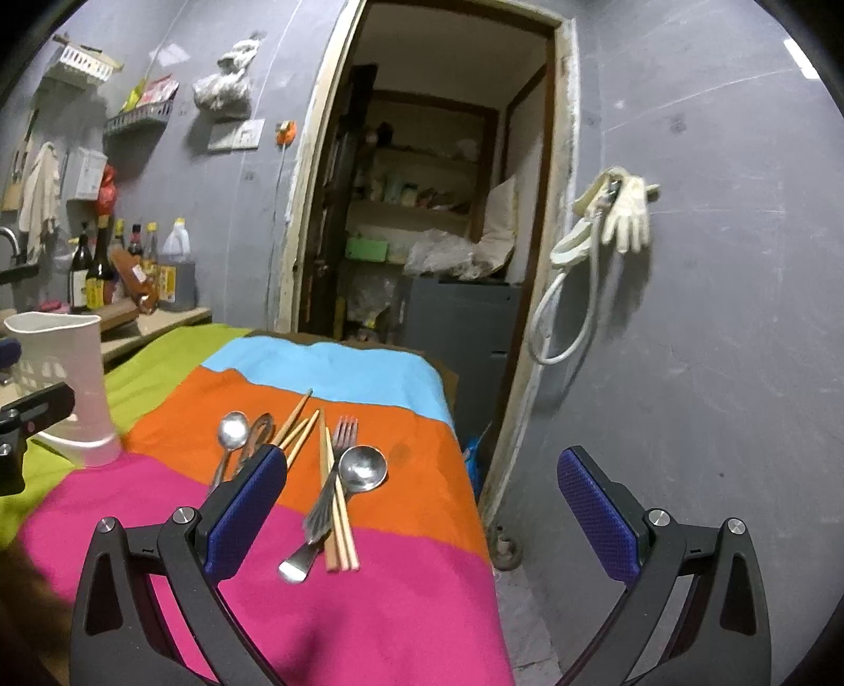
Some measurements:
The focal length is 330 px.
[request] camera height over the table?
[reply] The camera is at 18.8 centimetres.
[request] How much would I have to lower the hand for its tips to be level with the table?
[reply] The drop is 11.6 centimetres.
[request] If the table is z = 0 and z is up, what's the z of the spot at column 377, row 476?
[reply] Its height is 0.0 centimetres.
